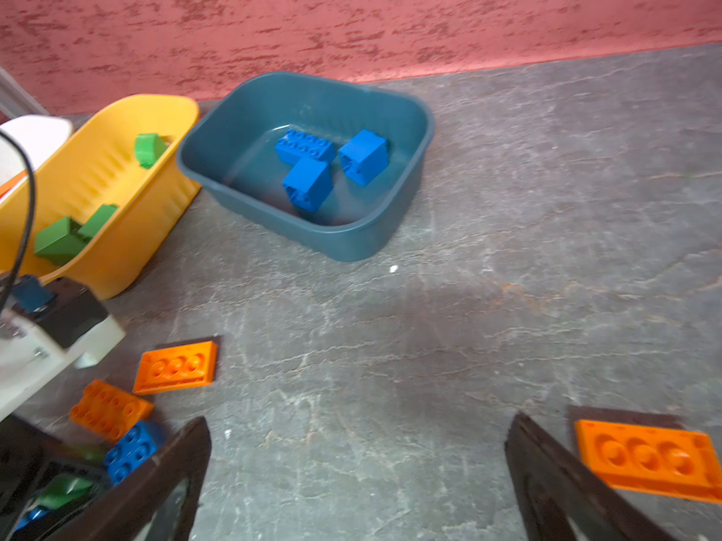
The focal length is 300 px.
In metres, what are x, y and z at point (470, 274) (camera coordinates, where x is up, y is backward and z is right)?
(-0.003, -0.264, 0.094)

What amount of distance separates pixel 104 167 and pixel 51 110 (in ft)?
1.15

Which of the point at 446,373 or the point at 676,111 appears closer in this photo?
the point at 446,373

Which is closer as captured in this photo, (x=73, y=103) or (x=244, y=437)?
(x=244, y=437)

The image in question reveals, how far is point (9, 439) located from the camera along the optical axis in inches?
6.58

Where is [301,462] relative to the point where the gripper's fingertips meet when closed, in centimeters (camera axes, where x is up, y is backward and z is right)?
(-7.9, -12.2, -3.9)

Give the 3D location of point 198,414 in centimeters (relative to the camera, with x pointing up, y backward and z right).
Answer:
(-10.8, -24.4, -13.1)

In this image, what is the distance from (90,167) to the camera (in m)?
0.37

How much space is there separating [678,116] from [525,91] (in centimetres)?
14.4

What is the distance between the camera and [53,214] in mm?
349

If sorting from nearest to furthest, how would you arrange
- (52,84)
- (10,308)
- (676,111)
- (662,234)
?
(10,308), (662,234), (676,111), (52,84)

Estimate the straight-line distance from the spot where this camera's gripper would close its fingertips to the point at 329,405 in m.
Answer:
0.15

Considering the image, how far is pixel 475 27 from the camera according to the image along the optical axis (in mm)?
382

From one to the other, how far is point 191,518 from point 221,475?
162 millimetres

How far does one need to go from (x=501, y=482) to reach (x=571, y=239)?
188 mm

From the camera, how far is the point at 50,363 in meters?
0.17

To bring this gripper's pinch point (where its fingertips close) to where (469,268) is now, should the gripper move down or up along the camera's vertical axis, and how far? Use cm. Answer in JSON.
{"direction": "up", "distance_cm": 5.0}

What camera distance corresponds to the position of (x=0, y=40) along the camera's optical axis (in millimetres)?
457

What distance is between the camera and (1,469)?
0.507 feet

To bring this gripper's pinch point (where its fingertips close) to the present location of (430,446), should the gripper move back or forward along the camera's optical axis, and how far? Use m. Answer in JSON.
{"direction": "forward", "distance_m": 0.115}

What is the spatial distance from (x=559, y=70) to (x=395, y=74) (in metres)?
0.21

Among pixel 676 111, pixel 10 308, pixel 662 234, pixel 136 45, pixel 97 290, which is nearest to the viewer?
pixel 10 308

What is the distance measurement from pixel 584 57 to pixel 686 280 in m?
0.32

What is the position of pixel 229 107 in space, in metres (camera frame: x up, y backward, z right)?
(0.175, -0.342, -0.151)

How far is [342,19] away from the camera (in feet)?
1.27

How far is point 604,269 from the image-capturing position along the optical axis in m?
0.25

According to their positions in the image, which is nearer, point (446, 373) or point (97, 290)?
point (446, 373)
